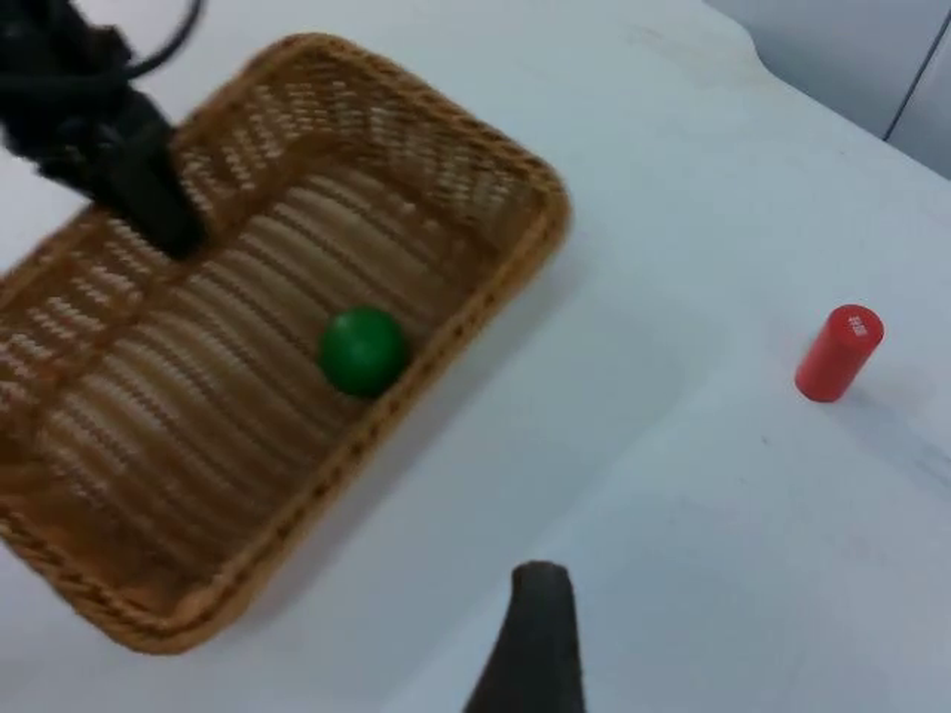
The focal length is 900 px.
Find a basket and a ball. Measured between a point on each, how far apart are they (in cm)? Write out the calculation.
Basket: at (180, 441), depth ≈ 50.7 cm
Ball: at (364, 348), depth ≈ 49.3 cm
Gap across the image ≈ 11.6 cm
Depth gap = 50.7 - 49.3 = 1.4 cm
Distance = √(gap across the image² + depth gap²) = √(11.6² + 1.4²) = 11.7 cm
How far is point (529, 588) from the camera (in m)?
0.108
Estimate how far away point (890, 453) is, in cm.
51.3
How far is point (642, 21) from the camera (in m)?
0.713
